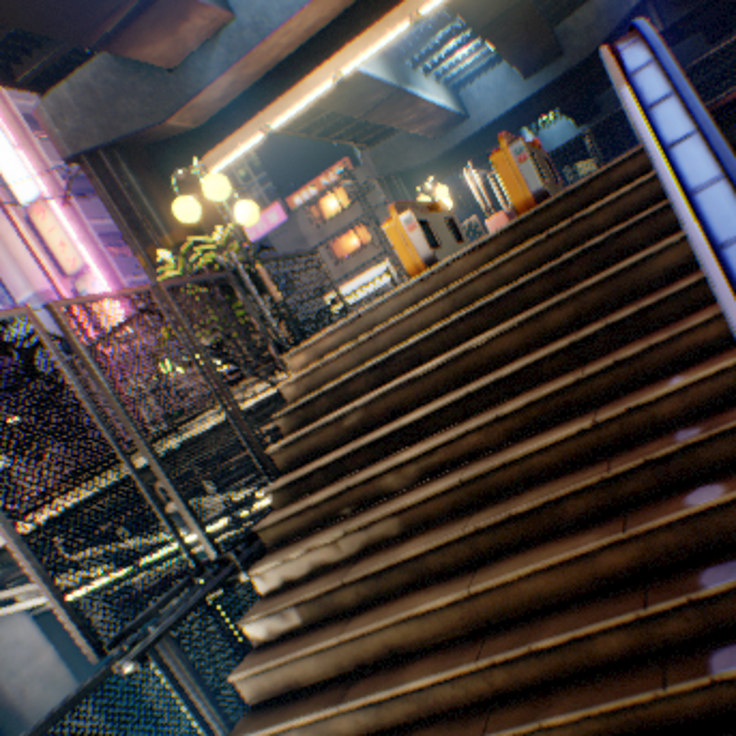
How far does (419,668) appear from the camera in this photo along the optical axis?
3976mm

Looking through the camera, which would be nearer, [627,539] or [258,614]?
[627,539]

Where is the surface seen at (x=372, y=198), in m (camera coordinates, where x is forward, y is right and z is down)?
(52.82, 0.74, -12.05)

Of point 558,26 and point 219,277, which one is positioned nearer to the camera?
point 219,277

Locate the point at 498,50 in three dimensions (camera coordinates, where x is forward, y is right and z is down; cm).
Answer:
(2935, 554, -1266)

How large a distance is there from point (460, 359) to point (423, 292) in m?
1.31

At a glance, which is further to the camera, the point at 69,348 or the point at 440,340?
the point at 69,348

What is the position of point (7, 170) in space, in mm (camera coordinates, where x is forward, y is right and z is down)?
(34293, -15458, -8319)

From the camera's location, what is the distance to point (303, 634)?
192 inches

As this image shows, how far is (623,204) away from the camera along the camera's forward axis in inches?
218

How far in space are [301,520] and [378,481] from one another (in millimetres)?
811

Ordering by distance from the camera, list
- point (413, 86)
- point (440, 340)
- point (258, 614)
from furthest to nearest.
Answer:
point (413, 86) → point (440, 340) → point (258, 614)

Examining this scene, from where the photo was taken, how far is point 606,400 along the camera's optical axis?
448 centimetres

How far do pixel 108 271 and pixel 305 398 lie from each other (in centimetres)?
3310

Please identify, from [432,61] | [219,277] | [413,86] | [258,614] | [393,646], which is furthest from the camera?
[432,61]

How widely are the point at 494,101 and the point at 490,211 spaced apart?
22858 millimetres

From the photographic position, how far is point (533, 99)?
36.7m

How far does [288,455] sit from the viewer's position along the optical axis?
21.1 feet

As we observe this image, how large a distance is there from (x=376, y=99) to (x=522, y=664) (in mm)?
26630

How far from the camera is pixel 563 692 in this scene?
3.35 meters

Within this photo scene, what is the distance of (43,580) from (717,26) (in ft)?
188

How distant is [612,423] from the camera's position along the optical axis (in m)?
4.17

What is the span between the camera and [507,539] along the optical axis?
13.9 feet
